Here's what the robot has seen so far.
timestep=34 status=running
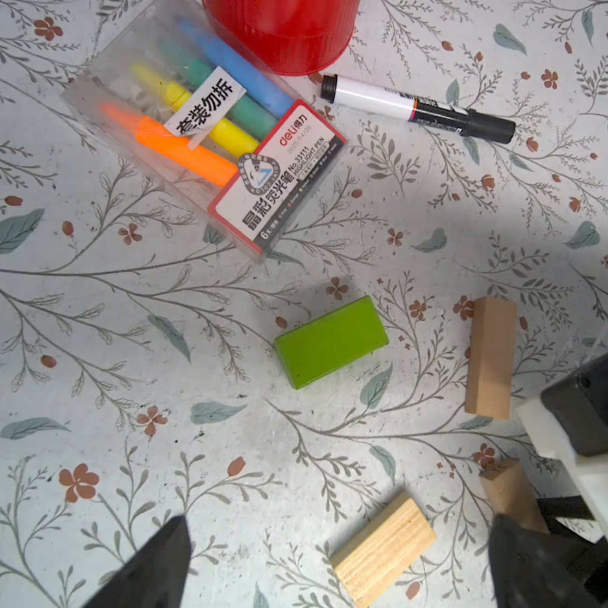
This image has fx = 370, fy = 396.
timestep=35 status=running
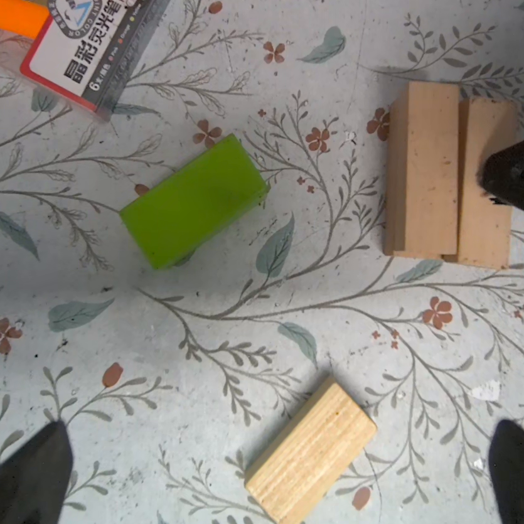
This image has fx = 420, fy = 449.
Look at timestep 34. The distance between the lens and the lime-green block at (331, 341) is 21.0 cm.
